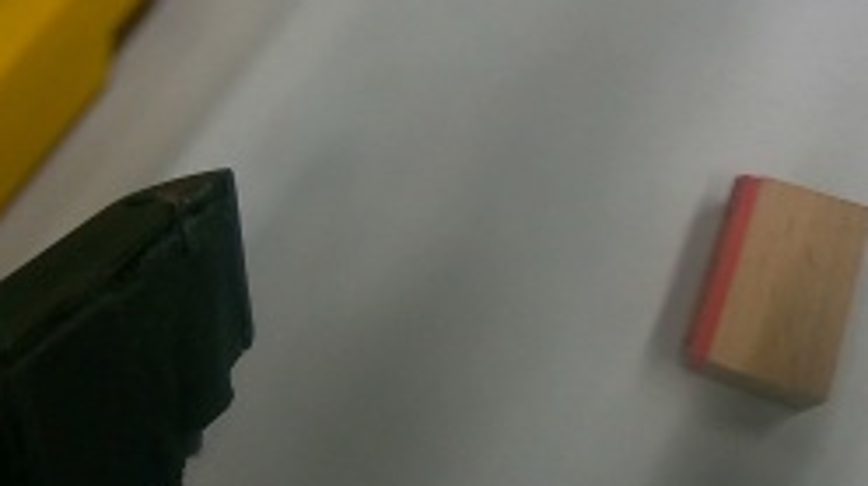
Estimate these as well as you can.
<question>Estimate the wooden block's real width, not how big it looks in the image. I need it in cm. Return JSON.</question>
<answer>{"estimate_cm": 2}</answer>
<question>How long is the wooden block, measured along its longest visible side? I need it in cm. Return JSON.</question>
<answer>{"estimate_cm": 4}</answer>
